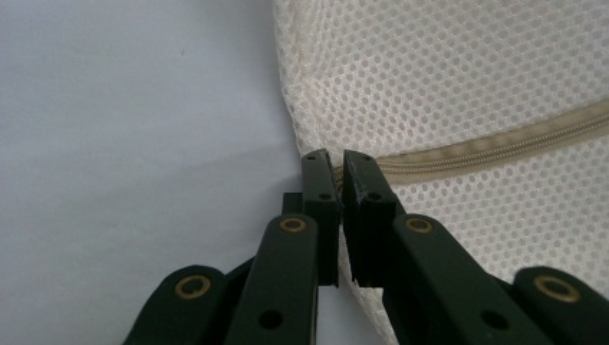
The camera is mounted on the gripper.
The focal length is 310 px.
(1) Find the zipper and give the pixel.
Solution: (504, 144)
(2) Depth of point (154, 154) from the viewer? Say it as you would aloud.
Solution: Five inches.
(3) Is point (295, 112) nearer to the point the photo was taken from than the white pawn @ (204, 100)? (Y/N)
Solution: No white pawn in this image.
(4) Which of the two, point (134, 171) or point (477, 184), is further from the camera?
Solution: Point (477, 184).
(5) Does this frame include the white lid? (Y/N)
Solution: N.
